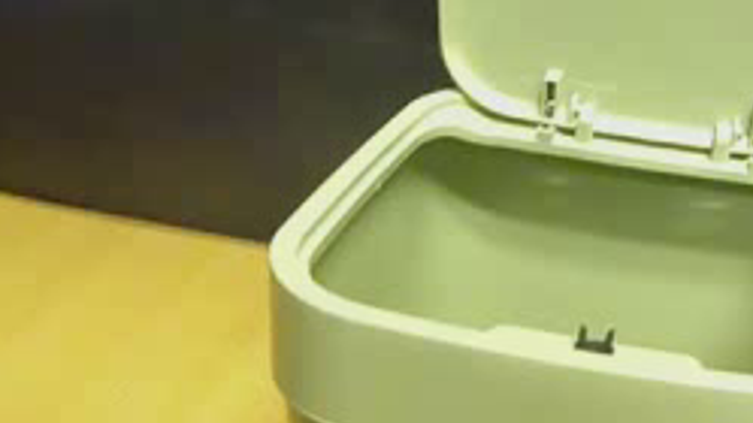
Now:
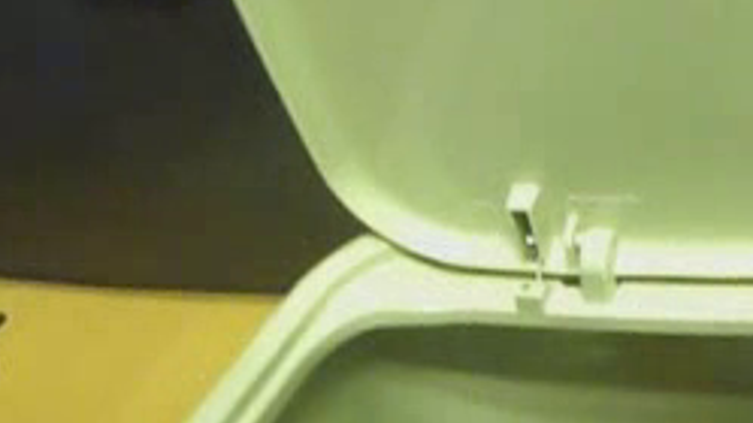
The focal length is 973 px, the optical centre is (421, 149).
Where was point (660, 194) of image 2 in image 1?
[627, 89]
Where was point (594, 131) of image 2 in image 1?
[601, 45]
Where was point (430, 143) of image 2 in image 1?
[506, 38]
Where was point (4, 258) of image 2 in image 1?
out of view
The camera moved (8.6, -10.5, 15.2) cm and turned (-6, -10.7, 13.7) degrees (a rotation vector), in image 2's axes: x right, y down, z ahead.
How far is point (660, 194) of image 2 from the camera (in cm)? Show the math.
Match in image 1: (627, 89)
Lens distortion: too large to triangulate
Estimated depth ~ 20.6 cm
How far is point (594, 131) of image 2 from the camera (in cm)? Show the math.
Match in image 1: (601, 45)
Lens distortion: too large to triangulate
Estimated depth ~ 20.2 cm
